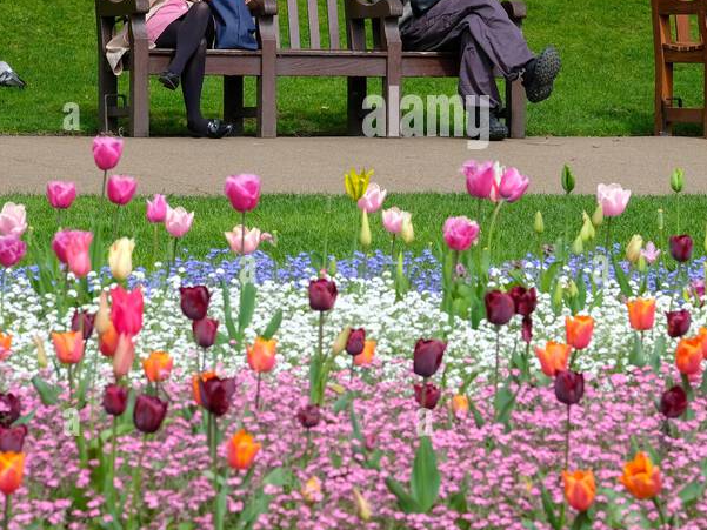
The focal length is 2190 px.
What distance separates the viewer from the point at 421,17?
39.2 feet

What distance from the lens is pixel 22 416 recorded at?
4842 millimetres

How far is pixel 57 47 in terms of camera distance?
1394 cm

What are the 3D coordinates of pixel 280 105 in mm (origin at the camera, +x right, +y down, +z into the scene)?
(-434, -952, 13001)

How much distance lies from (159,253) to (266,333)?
1.97m

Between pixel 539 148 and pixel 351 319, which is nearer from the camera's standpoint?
pixel 351 319

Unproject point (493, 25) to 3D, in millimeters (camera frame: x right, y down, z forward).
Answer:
(743, -1274, 11563)

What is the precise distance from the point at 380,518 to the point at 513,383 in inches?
37.5

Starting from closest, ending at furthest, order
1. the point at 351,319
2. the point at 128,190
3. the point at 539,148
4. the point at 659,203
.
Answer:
the point at 128,190, the point at 351,319, the point at 659,203, the point at 539,148

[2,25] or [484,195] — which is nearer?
[484,195]

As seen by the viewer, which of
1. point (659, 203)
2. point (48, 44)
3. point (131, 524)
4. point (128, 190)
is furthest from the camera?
point (48, 44)

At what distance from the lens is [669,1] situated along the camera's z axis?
482 inches

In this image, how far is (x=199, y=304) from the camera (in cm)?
433

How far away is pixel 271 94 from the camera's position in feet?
38.0

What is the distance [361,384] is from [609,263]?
1693 millimetres

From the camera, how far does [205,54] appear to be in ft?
37.6

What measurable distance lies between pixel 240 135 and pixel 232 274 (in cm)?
488

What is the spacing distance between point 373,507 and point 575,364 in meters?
1.26

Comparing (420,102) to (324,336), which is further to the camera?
(420,102)

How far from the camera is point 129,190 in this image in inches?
205

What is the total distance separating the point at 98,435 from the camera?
4653mm

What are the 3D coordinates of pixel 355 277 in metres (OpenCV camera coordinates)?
(0.01, 0.04, 6.75)

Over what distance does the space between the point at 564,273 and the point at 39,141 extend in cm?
498
